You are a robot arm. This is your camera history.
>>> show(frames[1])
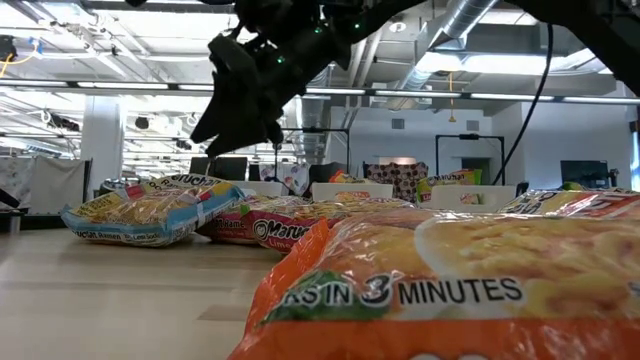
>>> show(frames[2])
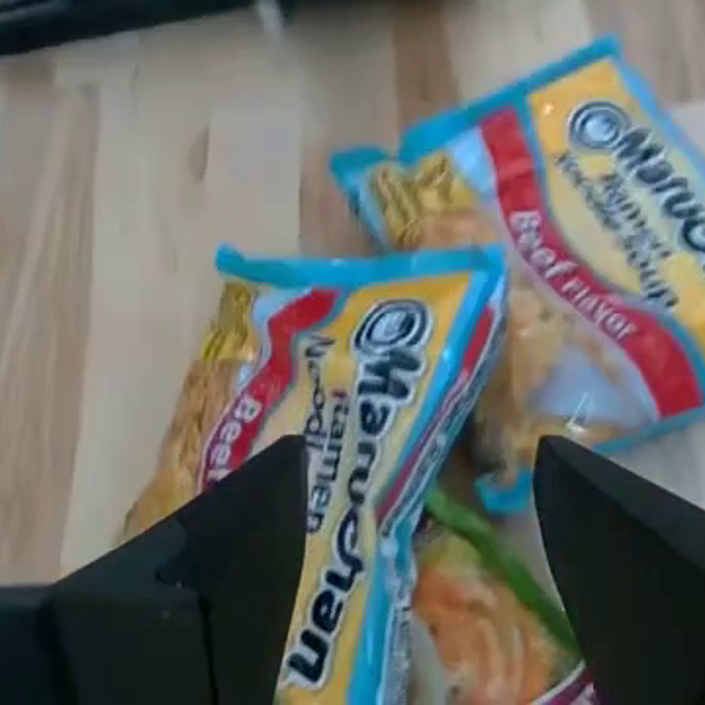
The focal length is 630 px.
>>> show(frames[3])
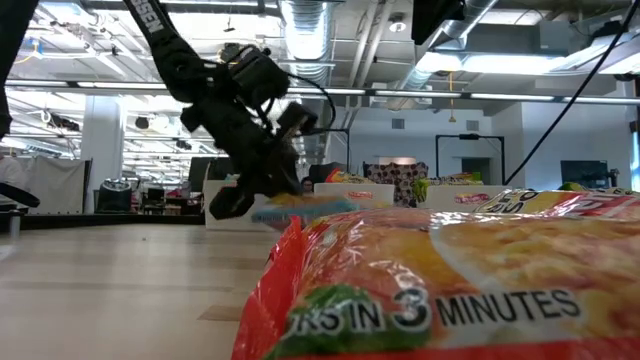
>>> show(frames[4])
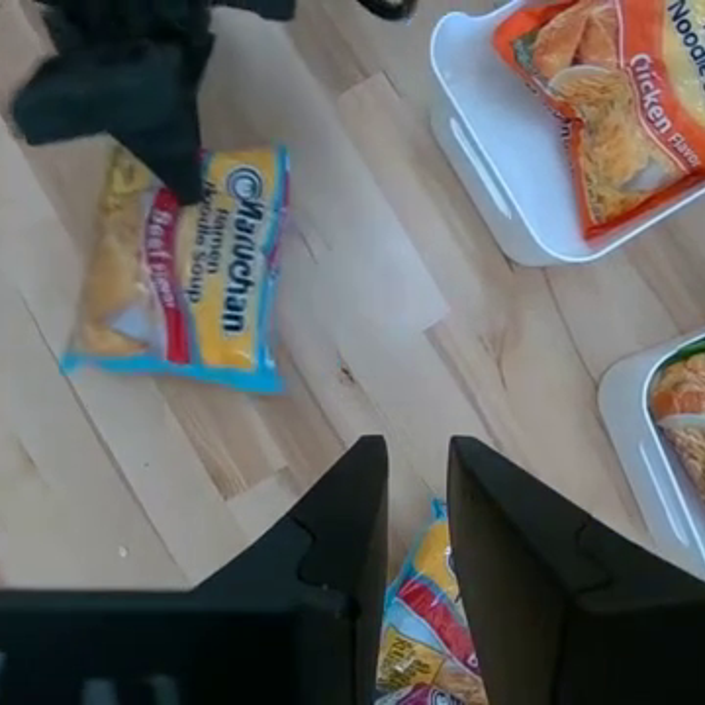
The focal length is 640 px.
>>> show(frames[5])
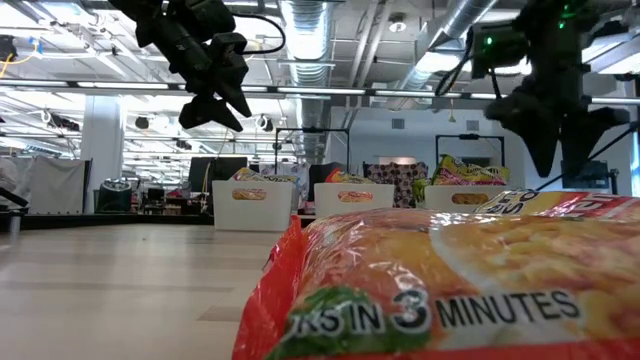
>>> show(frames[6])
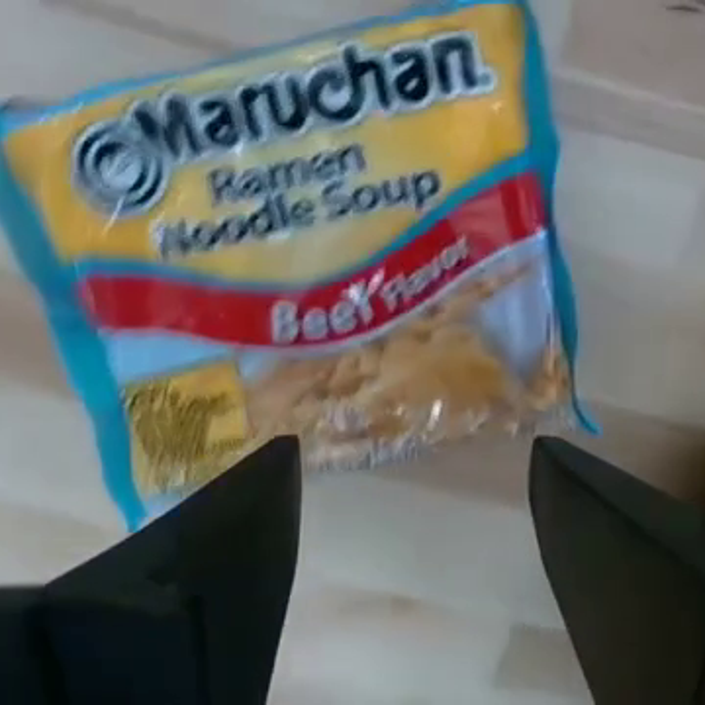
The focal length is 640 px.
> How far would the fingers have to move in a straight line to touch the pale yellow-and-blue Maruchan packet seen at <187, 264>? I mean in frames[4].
0.276 meters from the fingertips.
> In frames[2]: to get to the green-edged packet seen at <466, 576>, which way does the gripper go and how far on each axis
Roughly 0.017 meters to the right, 0.056 meters down and 0.039 meters forward.
